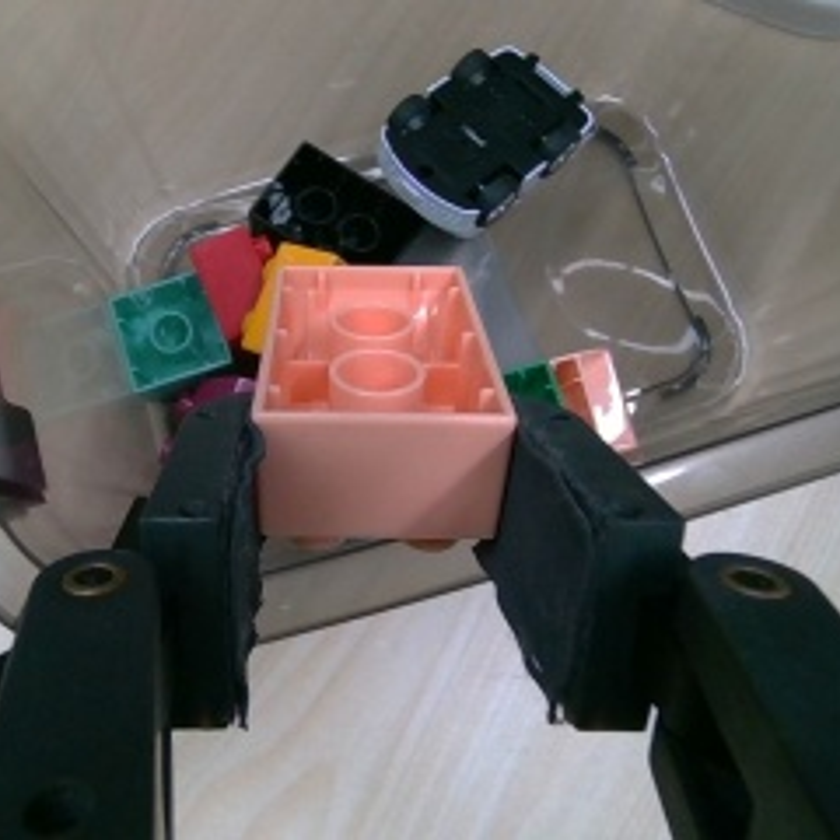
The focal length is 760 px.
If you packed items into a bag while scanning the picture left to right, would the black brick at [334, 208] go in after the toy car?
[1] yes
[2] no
[2] no
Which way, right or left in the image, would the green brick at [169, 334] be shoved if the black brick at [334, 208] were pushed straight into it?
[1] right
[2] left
[2] left
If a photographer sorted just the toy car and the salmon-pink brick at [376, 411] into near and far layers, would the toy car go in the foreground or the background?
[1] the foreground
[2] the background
[2] the background
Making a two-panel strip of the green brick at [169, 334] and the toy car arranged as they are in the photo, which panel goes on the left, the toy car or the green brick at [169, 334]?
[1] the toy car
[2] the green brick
[2] the green brick
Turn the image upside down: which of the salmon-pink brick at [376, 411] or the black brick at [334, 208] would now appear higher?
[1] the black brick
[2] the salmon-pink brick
[2] the salmon-pink brick
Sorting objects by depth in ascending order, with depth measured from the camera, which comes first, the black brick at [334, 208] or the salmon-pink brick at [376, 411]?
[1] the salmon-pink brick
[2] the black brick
[1] the salmon-pink brick
